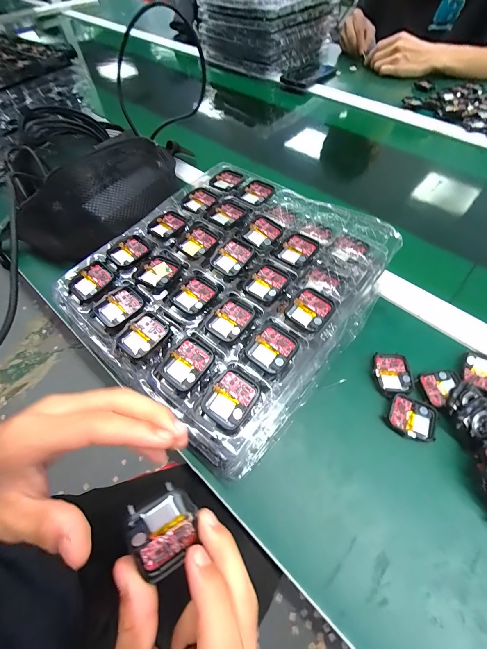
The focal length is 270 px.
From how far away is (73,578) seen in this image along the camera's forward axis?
29.0cm

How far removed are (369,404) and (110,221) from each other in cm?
40.1

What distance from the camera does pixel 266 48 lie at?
665mm

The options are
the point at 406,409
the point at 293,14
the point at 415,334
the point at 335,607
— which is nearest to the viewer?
the point at 335,607

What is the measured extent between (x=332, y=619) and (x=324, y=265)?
0.996 feet

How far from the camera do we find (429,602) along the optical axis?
21.1cm

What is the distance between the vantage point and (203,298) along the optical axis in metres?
0.277

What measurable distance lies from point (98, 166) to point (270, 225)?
26.7 centimetres

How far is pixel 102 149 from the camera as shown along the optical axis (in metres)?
0.369

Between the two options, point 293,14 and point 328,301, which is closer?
point 328,301

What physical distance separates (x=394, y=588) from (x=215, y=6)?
1.152 metres

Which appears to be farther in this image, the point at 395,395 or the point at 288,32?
the point at 288,32

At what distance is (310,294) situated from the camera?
0.879 ft

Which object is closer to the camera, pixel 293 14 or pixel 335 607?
pixel 335 607

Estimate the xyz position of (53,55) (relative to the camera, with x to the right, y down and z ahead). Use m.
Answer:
(-0.338, -0.479, 0.483)

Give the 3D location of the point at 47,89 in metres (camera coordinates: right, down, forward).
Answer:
(-0.340, -0.409, 0.472)

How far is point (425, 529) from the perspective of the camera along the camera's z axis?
234mm

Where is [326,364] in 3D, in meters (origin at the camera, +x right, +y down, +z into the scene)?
(0.091, 0.043, 0.295)

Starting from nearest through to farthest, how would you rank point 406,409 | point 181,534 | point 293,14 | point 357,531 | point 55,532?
1. point 55,532
2. point 181,534
3. point 357,531
4. point 406,409
5. point 293,14

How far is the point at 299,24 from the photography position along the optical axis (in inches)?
26.82

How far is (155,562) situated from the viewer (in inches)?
6.23

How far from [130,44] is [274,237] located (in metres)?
0.979

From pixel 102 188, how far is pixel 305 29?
2.393ft
